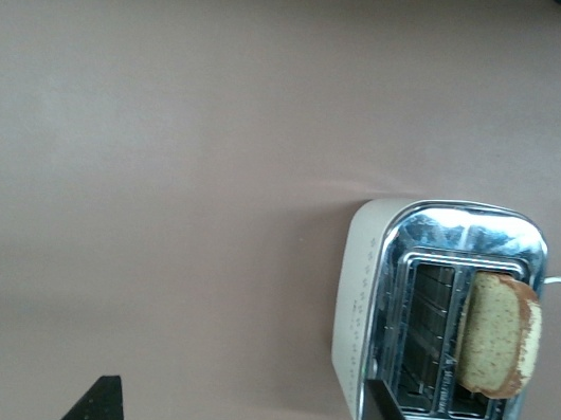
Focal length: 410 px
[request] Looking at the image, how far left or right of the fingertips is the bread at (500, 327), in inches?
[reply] Right 8 inches.
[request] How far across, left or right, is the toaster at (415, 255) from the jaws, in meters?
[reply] Right 0.14 meters.
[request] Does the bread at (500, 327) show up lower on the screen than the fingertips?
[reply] No.
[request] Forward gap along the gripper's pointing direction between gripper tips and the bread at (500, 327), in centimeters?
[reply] 17 centimeters.
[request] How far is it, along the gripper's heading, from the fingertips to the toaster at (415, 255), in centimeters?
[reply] 19 centimeters.
